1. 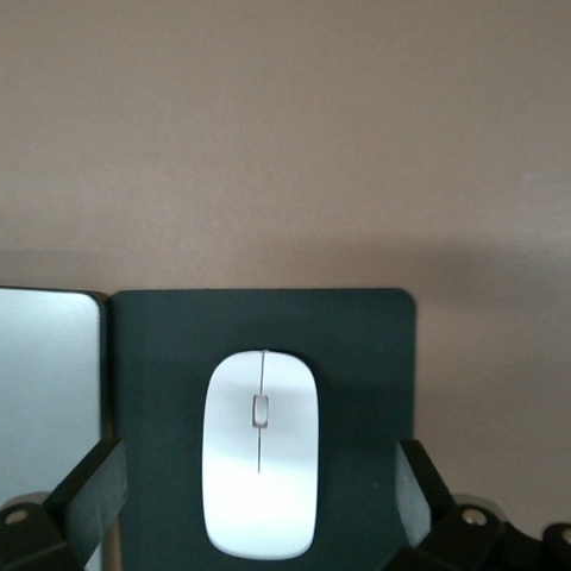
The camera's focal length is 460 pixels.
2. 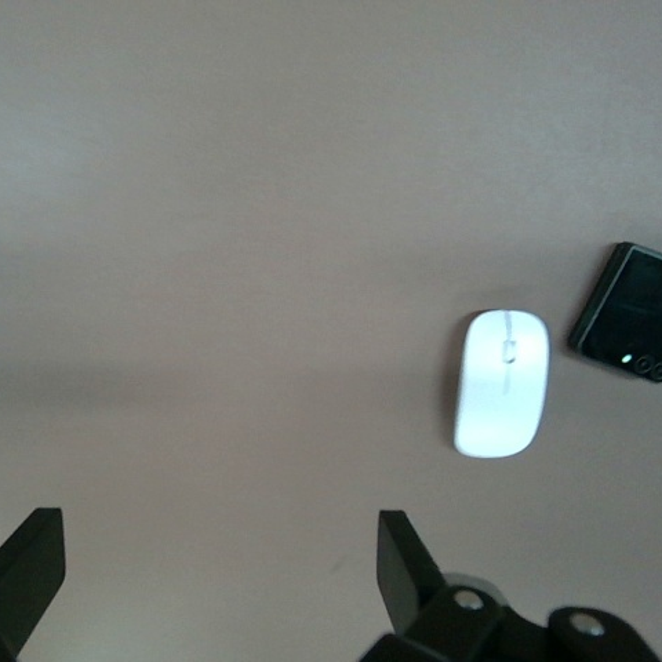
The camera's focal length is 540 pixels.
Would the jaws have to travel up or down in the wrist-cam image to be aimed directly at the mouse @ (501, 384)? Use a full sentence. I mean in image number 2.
Pointing the TCP at the mouse @ (501, 384) means moving it in the image up.
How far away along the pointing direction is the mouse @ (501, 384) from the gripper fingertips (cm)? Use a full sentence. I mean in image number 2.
Looking down the gripper's axis, the fingertips are behind the mouse @ (501, 384) by 21.2 cm.
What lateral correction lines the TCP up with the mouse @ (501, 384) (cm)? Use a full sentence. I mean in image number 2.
The side-to-side move that centers the gripper on the mouse @ (501, 384) is 18.4 cm right.
